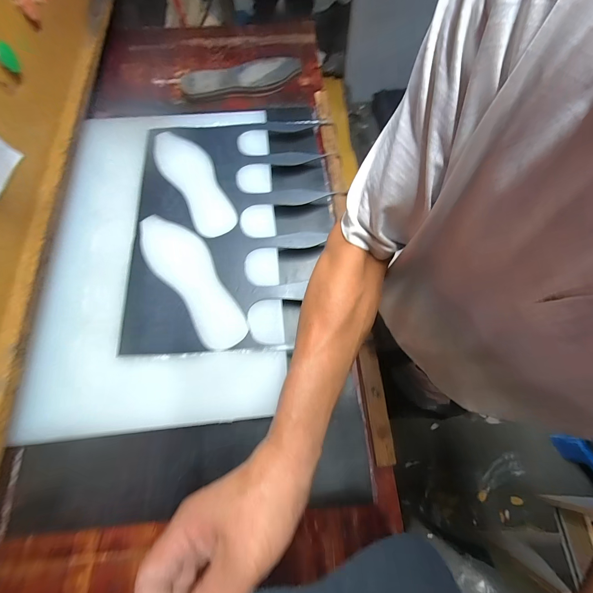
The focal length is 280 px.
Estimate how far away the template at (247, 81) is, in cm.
76.4
